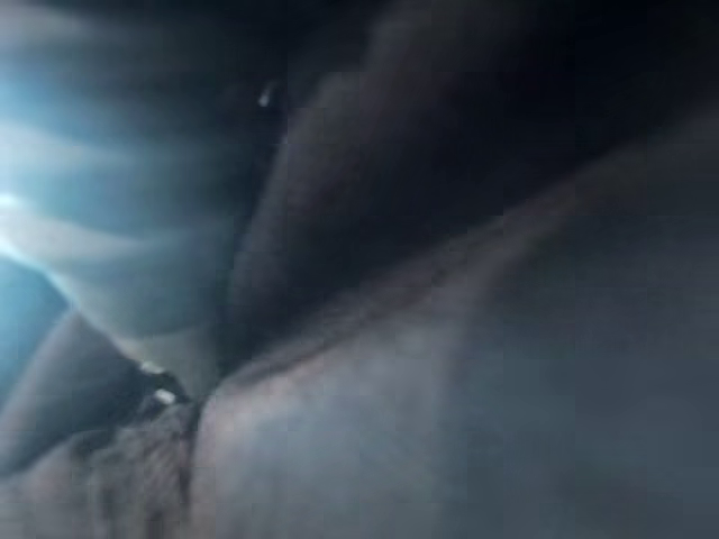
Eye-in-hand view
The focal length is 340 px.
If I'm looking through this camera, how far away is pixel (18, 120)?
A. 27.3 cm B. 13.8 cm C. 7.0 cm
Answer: C.
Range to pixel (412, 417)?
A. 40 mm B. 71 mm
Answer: B.
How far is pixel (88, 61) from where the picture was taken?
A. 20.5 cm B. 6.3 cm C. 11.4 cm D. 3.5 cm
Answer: B.
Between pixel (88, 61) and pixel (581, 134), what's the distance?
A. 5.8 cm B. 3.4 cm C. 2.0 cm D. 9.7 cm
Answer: D.
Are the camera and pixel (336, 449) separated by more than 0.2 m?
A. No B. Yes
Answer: A.
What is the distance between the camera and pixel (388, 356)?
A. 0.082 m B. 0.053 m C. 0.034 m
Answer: A.
